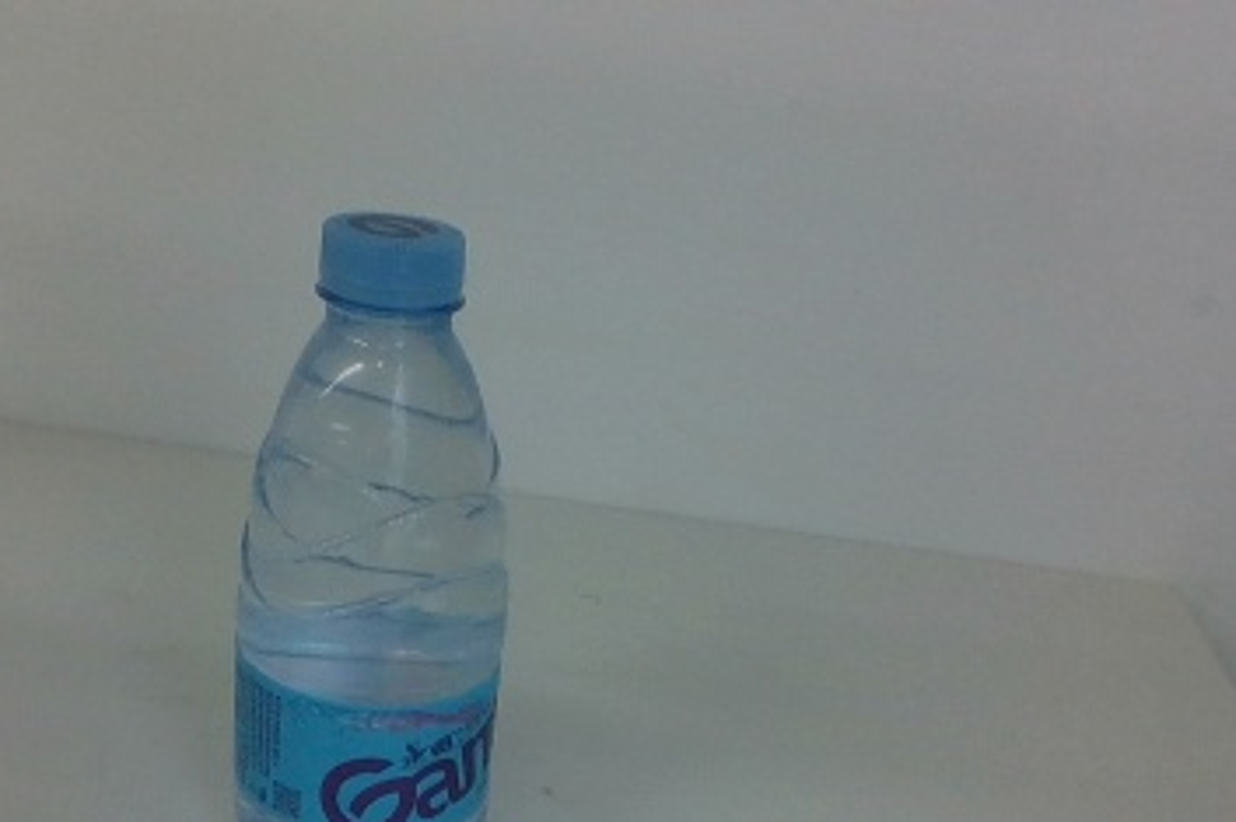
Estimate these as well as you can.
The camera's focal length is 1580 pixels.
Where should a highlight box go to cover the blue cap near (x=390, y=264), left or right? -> left
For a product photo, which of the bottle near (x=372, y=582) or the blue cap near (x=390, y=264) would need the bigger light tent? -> the bottle
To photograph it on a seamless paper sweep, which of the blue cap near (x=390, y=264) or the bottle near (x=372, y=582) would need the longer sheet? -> the bottle
